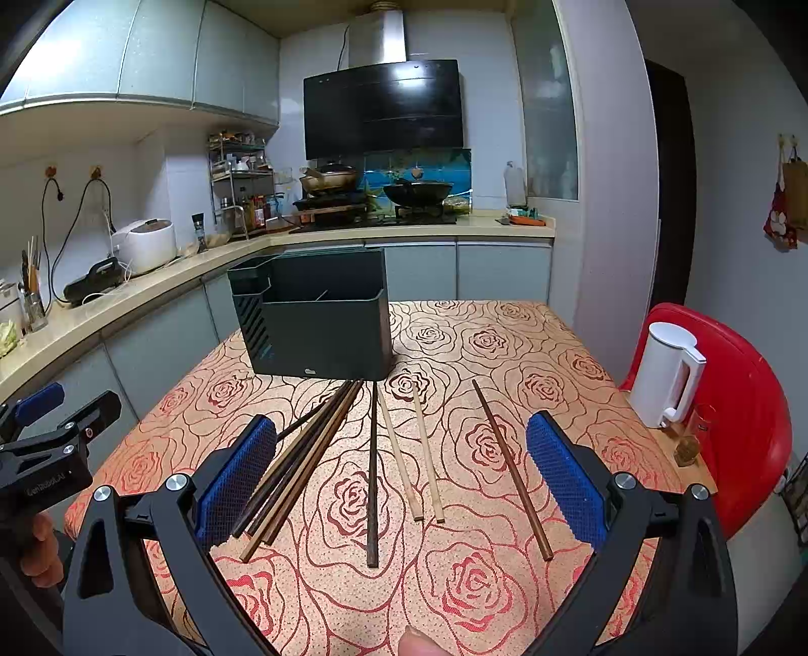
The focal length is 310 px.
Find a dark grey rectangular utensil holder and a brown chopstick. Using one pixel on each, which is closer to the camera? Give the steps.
Dark grey rectangular utensil holder: pixel (312, 313), depth ≈ 37.7 cm
Brown chopstick: pixel (543, 541), depth ≈ 18.1 cm
Depths: 18.1 < 37.7
Closer: brown chopstick
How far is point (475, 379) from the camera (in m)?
0.398
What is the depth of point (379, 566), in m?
0.179
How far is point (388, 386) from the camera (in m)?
0.396
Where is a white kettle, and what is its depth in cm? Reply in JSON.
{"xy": [660, 379], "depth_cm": 50.7}
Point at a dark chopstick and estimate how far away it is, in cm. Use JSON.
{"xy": [374, 397], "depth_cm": 37.5}
